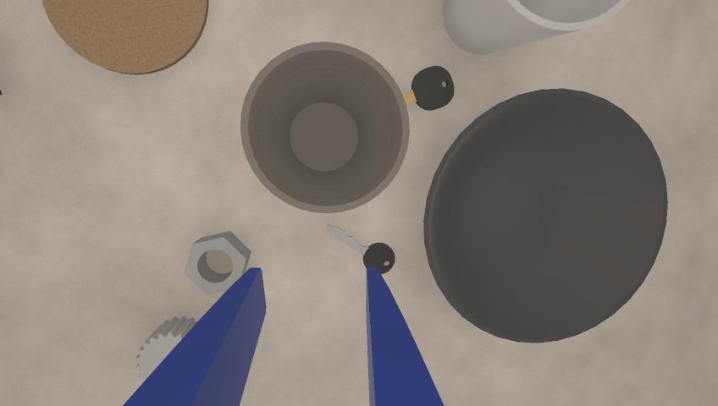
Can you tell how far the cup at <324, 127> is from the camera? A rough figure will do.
That's 9 inches.
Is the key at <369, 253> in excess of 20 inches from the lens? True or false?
false
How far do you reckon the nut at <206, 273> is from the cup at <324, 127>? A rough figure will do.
Looks like 5 inches.
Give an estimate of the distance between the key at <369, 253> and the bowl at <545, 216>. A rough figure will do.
I get 5 inches.
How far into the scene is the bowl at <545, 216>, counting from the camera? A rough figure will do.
I'd say 10 inches.
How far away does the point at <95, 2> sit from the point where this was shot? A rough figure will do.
I'd say 8 inches.
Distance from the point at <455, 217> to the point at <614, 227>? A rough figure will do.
About 4 inches, straight-line.
